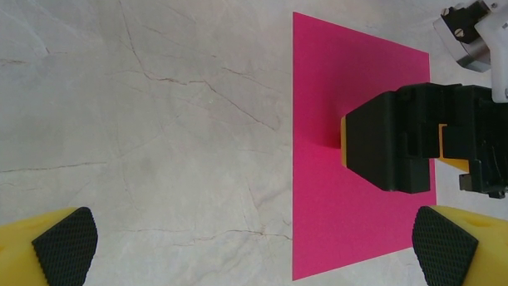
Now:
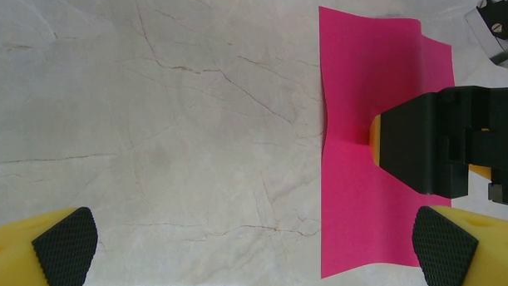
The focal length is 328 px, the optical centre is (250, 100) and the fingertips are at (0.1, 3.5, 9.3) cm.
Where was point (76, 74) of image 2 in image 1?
[67, 87]
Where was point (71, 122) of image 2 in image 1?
[63, 132]
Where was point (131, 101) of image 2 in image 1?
[120, 111]
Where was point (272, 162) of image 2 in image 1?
[257, 168]
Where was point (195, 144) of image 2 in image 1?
[182, 151]
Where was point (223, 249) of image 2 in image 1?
[211, 254]
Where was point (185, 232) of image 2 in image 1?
[174, 237]
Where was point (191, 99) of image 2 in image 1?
[178, 109]
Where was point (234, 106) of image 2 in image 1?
[220, 115]
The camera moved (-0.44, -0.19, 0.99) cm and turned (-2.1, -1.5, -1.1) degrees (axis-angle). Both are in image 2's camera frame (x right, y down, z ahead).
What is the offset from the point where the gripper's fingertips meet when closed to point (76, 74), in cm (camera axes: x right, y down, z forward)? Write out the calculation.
In image 1: (67, 87)
Lens distortion: small
With the camera's turn undone = (67, 87) rotated by (2.1, 1.5, 1.1) degrees = (78, 72)
Parallax in x = 78 − 76 = 2 px, too small to triangulate
Estimated depth ≈ 14.9 cm
Right of the camera = (x − centre x) × depth / focal length = (76 − 250) × 14.9 / 328 = -7.9 cm
Down from the camera = (y − centre y) × depth / focal length = (74 − 100) × 14.9 / 328 = -1.2 cm
Offset = (right, down, depth) − fingertips = (-7.9, -1.2, 14.9) − (0.1, 3.5, 9.3) = (-8.0, -4.7, 5.6) cm
Would closing now pinch that exact spot? no
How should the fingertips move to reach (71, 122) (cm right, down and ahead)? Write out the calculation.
In image 1: (63, 132)
Lens distortion: small
With the camera's turn undone = (63, 132) rotated by (2.1, 1.5, 1.1) degrees = (74, 116)
Parallax in y = 116 − 122 = -6 px, too small to triangulate
Estimated depth ≈ 14.6 cm
Right of the camera = (x − centre x) × depth / focal length = (71 − 250) × 14.6 / 328 = -8.0 cm
Down from the camera = (y − centre y) × depth / focal length = (122 − 100) × 14.6 / 328 = 1.0 cm
Offset = (right, down, depth) − fingertips = (-8.0, 1.0, 14.6) − (0.1, 3.5, 9.3) = (-8.1, -2.5, 5.3) cm
Would closing now pinch that exact spot? no
